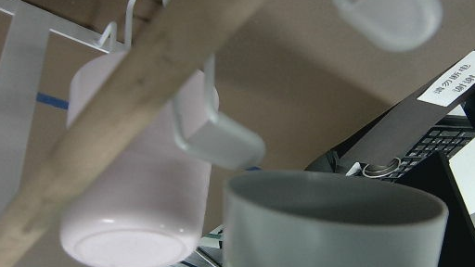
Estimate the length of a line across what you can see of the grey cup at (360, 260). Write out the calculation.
True size ≈ 6.8 cm
Opposite edges: (223, 260), (438, 260)
Size in pixels = 438 - 223 = 215 px
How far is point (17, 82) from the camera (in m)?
0.224
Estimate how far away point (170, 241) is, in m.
0.176
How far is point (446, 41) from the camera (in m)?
0.355
